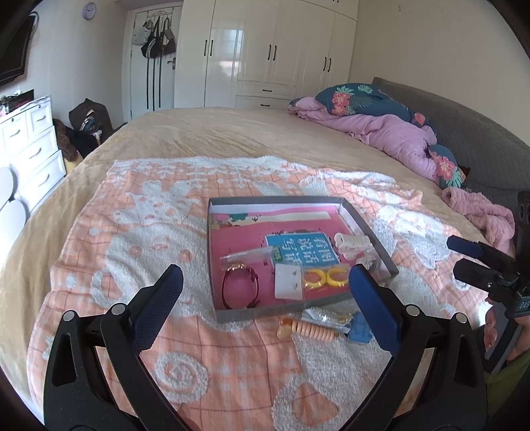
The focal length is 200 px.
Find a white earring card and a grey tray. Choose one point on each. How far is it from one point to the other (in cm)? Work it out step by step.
White earring card: at (289, 282), depth: about 28.6 cm
Grey tray: at (363, 226), depth: about 38.8 cm
Gap across the image: about 18.4 cm
Depth gap = 38.8 - 28.6 = 10.2 cm
Distance = sqrt(gap across the image^2 + depth gap^2) = sqrt(18.4^2 + 10.2^2) = 21.0 cm
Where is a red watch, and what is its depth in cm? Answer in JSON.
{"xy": [240, 285], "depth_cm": 27.6}
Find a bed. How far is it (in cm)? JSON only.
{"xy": [215, 133], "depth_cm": 86.8}
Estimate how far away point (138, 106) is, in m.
2.461
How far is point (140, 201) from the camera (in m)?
0.394
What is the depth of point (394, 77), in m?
1.634
